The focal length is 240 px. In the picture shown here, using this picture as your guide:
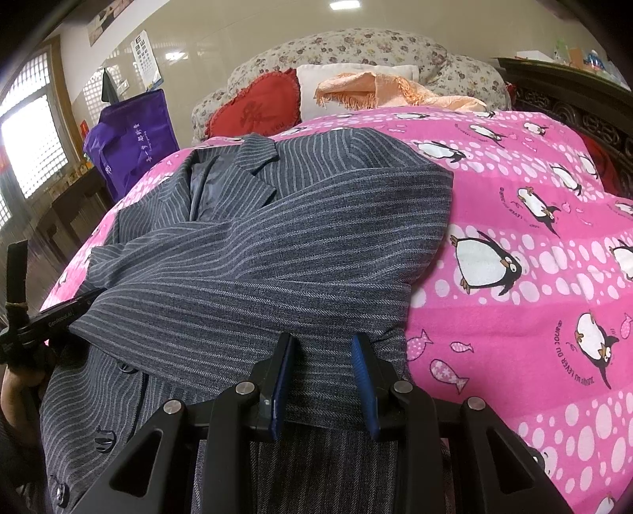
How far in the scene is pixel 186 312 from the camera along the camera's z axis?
0.13 metres

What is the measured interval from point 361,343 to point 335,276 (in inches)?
1.64

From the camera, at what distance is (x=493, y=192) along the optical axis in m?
0.17

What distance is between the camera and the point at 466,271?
136 mm

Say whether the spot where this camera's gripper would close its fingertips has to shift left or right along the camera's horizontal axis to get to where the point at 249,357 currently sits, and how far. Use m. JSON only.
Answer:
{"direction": "left", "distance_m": 0.039}

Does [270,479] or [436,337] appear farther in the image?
[436,337]

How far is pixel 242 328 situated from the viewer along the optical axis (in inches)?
5.05

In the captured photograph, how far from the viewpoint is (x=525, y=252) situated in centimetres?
13.3

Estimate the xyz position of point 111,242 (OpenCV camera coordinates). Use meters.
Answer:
(-0.308, -0.057, 0.262)

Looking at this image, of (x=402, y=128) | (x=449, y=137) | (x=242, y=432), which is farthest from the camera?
(x=402, y=128)

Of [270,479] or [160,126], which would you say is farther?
[160,126]

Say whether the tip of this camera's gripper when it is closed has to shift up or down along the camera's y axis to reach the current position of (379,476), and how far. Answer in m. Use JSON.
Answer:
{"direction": "down", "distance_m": 0.050}

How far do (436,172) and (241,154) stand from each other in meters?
0.21

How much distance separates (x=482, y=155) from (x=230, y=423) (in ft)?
0.97

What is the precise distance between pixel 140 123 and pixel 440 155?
78.7cm

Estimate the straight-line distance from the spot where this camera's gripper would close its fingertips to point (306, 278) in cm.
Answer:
3.9

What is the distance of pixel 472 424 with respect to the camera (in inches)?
2.22

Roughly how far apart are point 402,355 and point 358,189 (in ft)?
0.31

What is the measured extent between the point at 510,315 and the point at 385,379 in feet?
0.32

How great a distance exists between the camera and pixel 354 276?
0.13 meters

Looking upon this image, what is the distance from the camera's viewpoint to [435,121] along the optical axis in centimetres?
24.8

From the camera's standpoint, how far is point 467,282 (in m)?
0.13

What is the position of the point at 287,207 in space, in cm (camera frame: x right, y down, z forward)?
(-2.0, -4.6, 14.6)

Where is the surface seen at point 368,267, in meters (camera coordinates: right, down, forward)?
(0.027, -0.007, 0.133)

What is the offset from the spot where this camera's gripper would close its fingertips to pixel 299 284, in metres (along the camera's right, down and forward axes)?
(-0.012, -0.034, 0.001)

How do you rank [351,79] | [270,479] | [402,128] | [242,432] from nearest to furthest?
[242,432], [270,479], [402,128], [351,79]

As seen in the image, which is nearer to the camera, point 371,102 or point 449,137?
point 449,137
